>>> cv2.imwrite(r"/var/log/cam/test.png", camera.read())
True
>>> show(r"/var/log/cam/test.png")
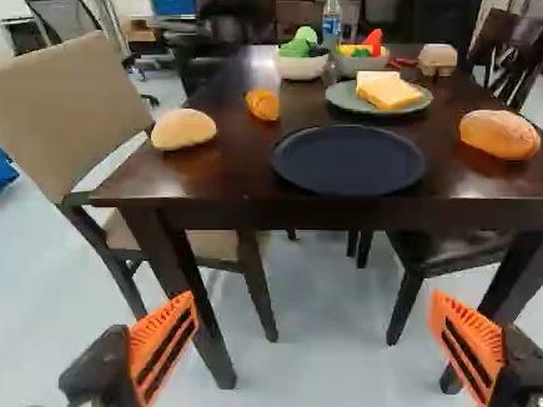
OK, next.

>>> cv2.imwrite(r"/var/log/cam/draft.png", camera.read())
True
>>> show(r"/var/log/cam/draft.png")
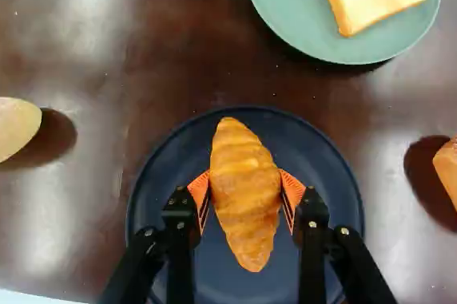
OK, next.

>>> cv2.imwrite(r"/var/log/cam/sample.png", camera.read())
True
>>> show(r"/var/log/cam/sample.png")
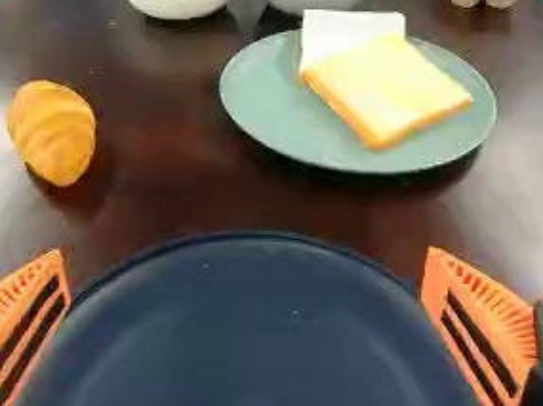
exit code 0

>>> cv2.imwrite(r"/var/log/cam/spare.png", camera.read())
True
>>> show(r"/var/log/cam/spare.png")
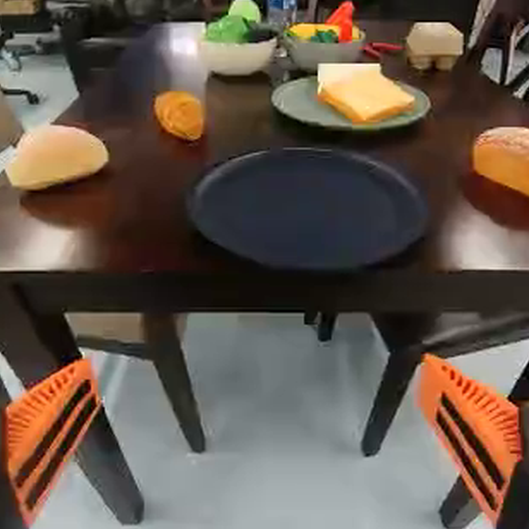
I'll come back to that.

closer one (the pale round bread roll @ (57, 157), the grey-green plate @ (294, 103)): the pale round bread roll
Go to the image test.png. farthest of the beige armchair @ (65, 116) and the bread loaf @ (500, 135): the beige armchair
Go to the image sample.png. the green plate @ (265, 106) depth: 43.3 centimeters
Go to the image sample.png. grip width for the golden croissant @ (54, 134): 8.2 centimeters
